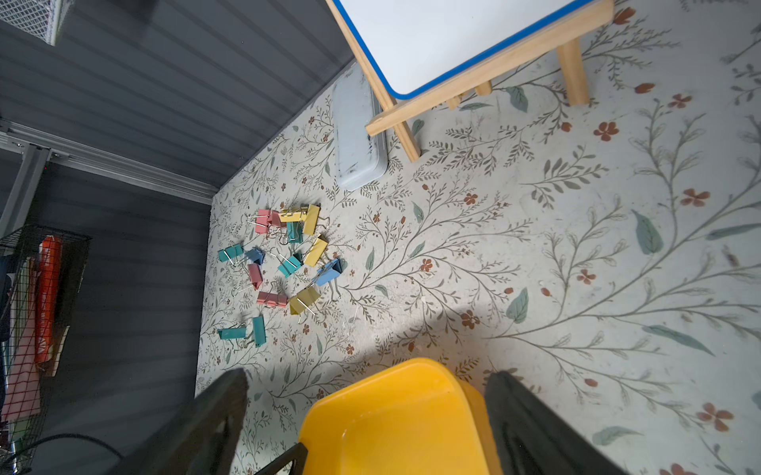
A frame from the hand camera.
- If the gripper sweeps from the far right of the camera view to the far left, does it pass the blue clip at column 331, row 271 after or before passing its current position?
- after
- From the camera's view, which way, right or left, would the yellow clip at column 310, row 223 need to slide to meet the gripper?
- right
